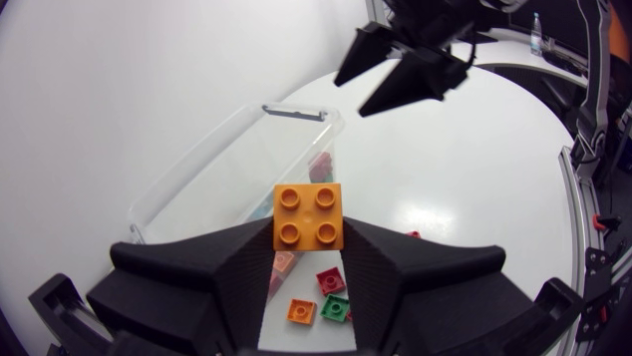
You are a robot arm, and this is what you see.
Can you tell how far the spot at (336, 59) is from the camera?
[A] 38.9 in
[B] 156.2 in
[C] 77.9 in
A
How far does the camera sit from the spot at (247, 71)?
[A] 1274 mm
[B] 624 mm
B
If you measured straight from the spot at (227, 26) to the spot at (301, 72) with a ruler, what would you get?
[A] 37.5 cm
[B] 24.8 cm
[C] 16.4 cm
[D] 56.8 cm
A
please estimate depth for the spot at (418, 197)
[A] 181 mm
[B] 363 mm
B
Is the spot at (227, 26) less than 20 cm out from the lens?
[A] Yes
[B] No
B
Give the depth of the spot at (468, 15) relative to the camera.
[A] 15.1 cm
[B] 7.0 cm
A
